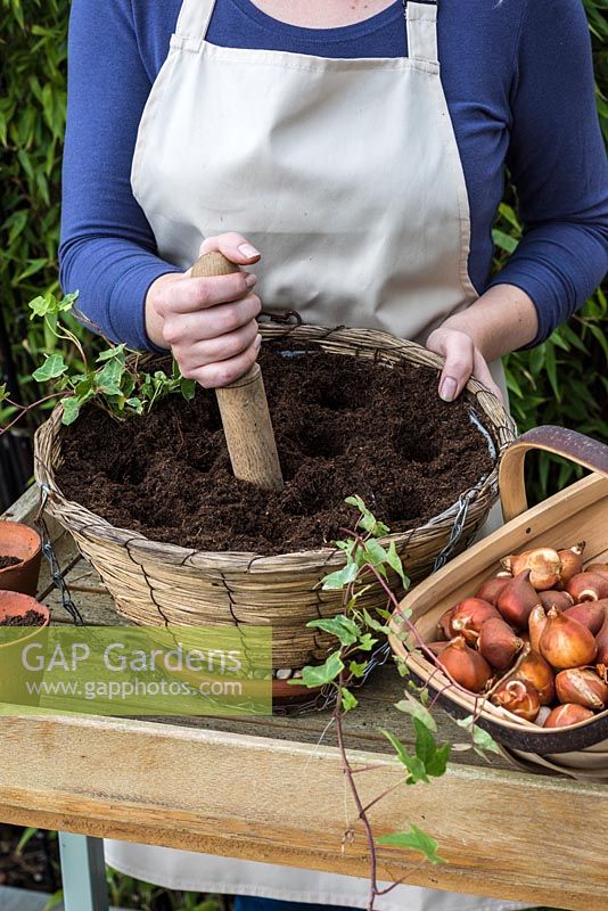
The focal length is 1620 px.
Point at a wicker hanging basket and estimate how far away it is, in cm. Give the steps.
Pixel: (261, 576)
Edge pixels: (104, 583), (514, 436)
Span in pixels = √((514 - 104)² + (583 - 436)²) = 436 px
True span ≈ 36.0 cm
Distance from the camera = focal length × true span / span in pixels = 1620 × 36.0 / 436 = 133.8 cm
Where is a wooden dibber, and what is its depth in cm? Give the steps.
Pixel: (245, 408)
Edge pixels: (211, 253), (263, 487)
Span in pixels = √((263 - 211)² + (487 - 253)²) = 240 px
True span ≈ 21.2 cm
Distance from the camera = focal length × true span / span in pixels = 1620 × 21.2 / 240 = 143.1 cm
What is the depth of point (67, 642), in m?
1.469
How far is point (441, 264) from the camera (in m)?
1.688
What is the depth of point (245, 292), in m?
1.412
